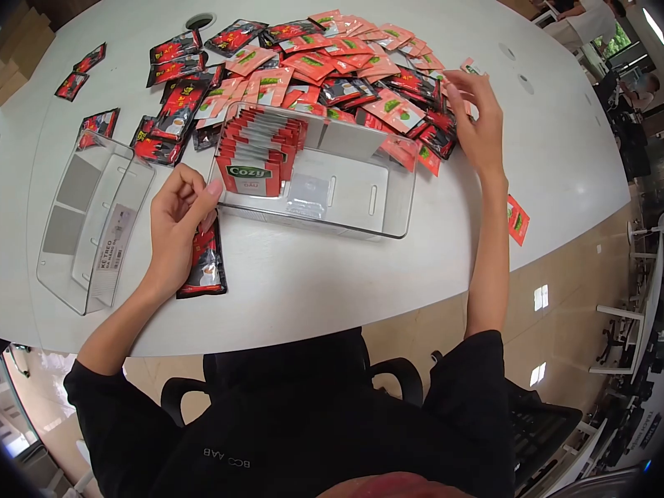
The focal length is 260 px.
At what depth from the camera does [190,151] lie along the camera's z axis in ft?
0.918

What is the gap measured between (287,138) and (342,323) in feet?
0.737

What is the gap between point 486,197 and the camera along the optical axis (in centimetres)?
29.1

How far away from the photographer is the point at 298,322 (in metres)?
0.298

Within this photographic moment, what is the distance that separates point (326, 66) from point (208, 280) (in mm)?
326

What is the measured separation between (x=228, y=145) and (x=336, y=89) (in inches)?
7.02

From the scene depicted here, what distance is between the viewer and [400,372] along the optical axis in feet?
1.832

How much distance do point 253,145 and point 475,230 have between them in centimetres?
33.6

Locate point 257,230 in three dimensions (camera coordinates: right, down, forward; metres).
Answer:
(-0.088, -0.021, 0.292)

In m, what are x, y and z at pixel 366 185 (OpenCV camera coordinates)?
(0.045, -0.082, 0.324)

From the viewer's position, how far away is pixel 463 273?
0.351 m

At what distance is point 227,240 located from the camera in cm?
28.3

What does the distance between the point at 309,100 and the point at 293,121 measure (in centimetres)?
8.4

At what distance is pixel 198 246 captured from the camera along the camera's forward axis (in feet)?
0.886

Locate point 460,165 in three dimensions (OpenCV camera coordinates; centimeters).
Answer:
(20.5, -12.9, 35.3)

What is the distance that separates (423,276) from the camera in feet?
1.095

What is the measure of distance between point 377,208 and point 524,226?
0.989ft

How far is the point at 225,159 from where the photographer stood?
0.226 metres
